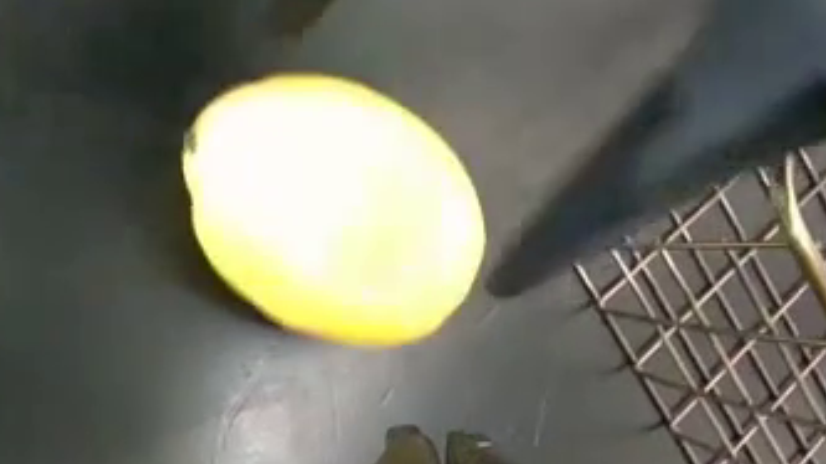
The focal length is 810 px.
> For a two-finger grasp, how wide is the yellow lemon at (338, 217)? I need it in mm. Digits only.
80
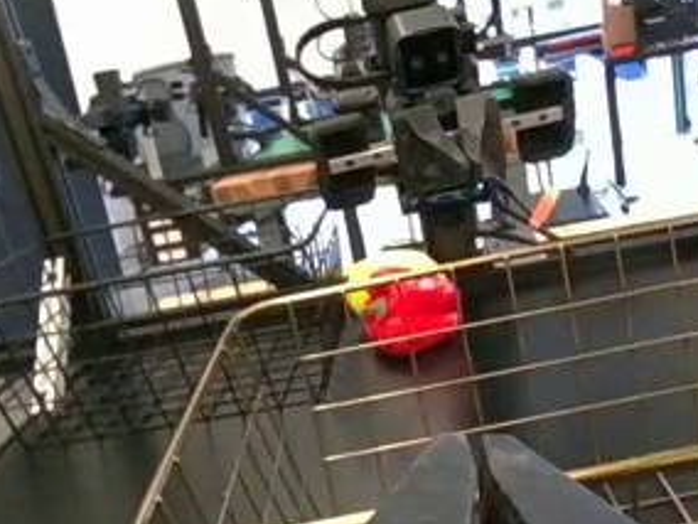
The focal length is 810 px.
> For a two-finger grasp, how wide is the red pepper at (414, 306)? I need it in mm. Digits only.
77
